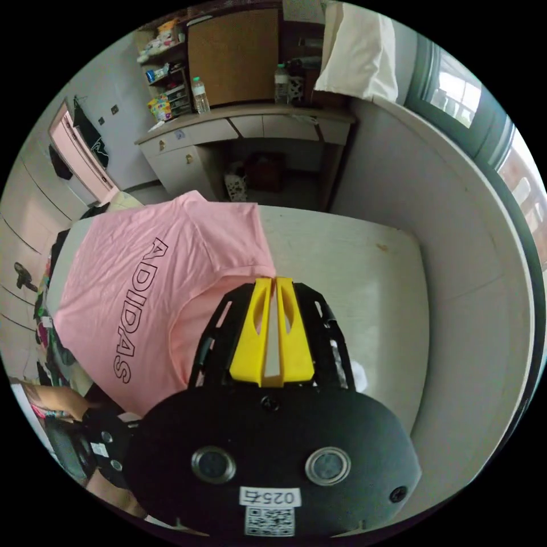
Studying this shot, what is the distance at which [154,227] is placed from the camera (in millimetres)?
292

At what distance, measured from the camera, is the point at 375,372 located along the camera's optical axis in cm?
20.4

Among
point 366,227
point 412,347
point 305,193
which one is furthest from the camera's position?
point 305,193

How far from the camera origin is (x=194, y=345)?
0.704ft

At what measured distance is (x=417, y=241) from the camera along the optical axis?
0.946ft

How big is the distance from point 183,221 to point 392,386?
0.51m

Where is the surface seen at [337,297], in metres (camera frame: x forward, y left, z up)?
(0.249, -0.099, -0.029)

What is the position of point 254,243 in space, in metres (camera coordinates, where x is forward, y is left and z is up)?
(0.270, 0.038, 0.063)

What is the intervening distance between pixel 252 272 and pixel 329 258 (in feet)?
0.45

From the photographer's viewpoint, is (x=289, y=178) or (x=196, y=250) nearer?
(x=196, y=250)

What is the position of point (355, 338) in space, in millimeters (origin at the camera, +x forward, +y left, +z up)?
(226, -125, -93)

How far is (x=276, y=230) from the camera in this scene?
0.966 ft

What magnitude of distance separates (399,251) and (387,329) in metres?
0.17

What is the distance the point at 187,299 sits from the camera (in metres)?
0.23

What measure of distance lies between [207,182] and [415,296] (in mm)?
1368

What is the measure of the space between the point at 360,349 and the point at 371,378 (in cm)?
5.5

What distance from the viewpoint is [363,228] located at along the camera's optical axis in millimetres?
294

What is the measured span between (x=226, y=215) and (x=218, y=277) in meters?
0.13

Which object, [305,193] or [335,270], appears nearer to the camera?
[335,270]

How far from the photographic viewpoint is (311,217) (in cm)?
30.3

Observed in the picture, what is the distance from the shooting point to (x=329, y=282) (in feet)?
0.85

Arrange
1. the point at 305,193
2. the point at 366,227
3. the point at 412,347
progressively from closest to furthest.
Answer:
the point at 412,347, the point at 366,227, the point at 305,193
